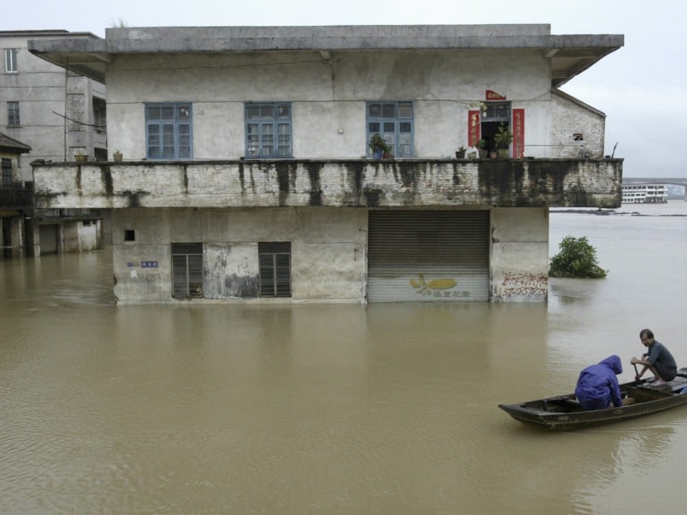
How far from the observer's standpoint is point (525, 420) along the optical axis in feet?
25.8

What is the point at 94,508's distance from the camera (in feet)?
21.4

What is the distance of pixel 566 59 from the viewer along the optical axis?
16.5 metres

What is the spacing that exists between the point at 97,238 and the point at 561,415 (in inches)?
1353

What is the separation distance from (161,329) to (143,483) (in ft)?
25.4

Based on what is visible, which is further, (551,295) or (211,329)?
(551,295)

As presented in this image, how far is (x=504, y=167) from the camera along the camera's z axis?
15.6 metres

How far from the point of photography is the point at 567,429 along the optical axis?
7.99 m

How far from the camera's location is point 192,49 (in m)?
15.7

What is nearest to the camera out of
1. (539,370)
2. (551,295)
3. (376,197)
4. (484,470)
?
(484,470)

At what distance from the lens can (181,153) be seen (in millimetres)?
16752

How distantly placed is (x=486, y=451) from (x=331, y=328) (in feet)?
23.2

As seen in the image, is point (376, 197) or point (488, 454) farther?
point (376, 197)

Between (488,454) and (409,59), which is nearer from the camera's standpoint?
(488,454)

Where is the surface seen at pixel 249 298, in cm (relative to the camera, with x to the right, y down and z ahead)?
(-244, 105, 1708)

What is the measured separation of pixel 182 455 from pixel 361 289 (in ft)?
31.8

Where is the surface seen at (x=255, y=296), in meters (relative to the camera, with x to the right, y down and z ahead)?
(-2.26, 1.01, 17.05)

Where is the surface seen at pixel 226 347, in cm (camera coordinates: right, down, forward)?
(-227, 175, 1287)

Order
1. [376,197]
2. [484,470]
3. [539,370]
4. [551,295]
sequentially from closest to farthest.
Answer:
[484,470], [539,370], [376,197], [551,295]

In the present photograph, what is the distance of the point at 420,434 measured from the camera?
817 cm

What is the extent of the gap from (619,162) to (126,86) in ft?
40.3

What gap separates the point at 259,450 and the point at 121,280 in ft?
34.9

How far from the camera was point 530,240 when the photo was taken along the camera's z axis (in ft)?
54.3
